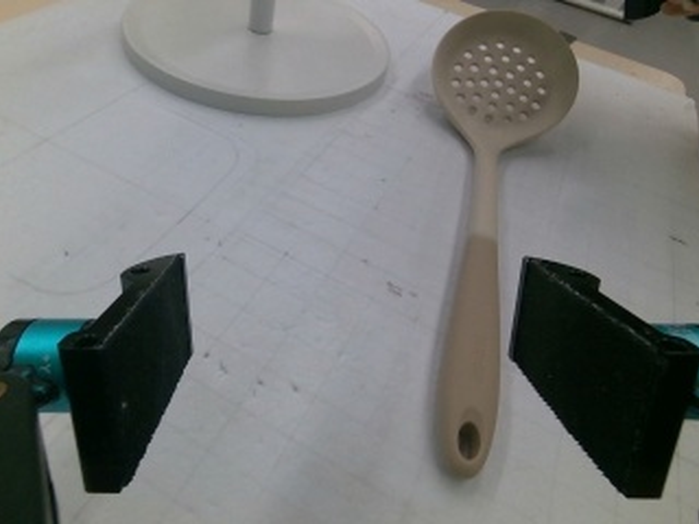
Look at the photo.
1. In this picture, how far from the camera is the spoon handle seen at (475,328)? In mm, please.
around 215 mm
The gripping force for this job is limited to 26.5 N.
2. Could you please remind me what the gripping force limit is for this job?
The gripping force limit for this job is 26.5 N.
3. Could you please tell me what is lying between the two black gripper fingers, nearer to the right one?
The handle of a beige slotted spoon is lying between the fingers, nearer to the right one.
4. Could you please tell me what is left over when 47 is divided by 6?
The remainder is 5 when 47 is divided by 6.
5. Give me the depth of the spot at pixel (483,243). In mm, please.
around 249 mm
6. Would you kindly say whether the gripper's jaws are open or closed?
The gripper's jaws are open.
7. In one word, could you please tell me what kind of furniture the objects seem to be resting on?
Table
